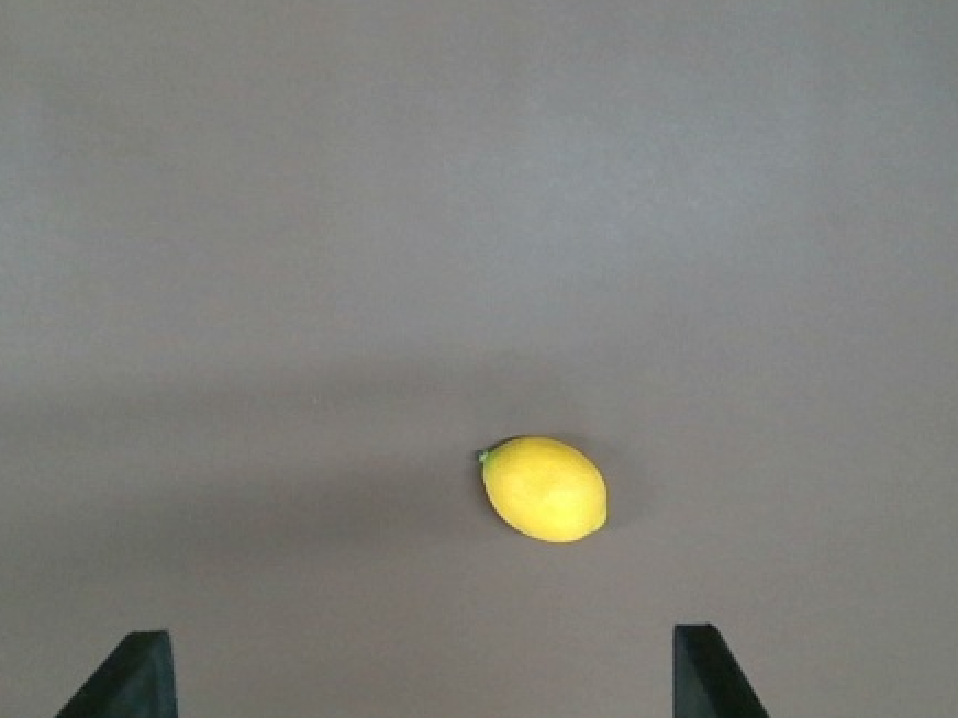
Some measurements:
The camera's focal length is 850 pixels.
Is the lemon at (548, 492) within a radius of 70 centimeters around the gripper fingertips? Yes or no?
Yes.
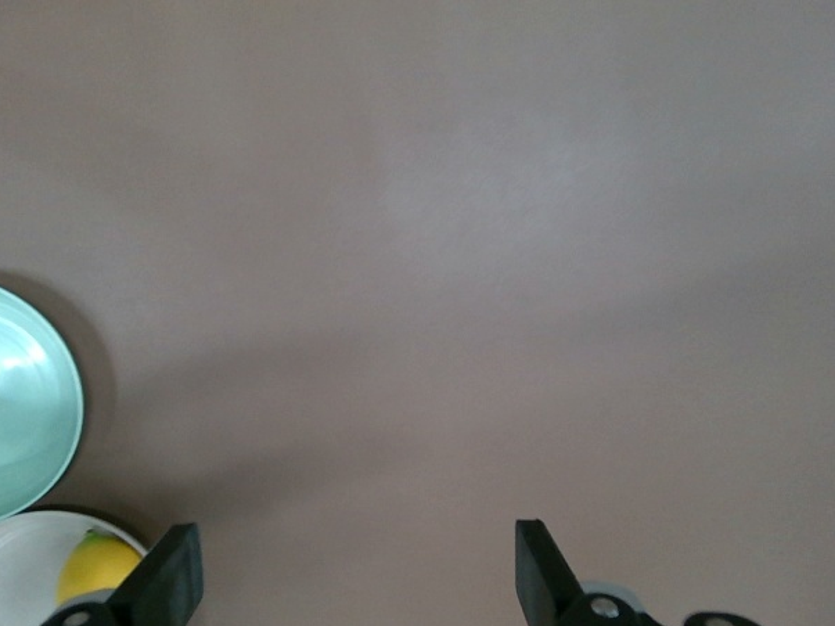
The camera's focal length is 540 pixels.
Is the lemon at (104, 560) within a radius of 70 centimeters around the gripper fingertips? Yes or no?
Yes.
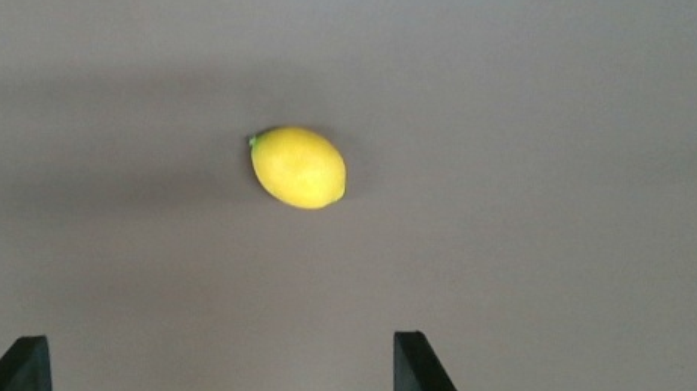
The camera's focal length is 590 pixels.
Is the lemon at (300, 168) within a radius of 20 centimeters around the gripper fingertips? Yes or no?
No.
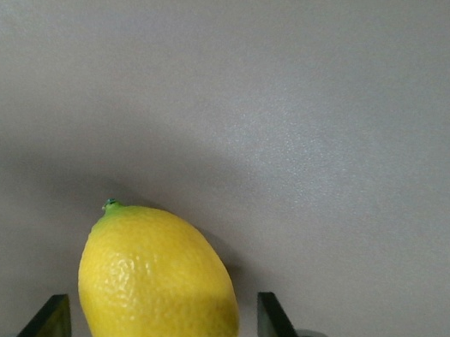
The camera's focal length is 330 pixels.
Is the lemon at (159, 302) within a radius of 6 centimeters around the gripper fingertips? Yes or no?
Yes.
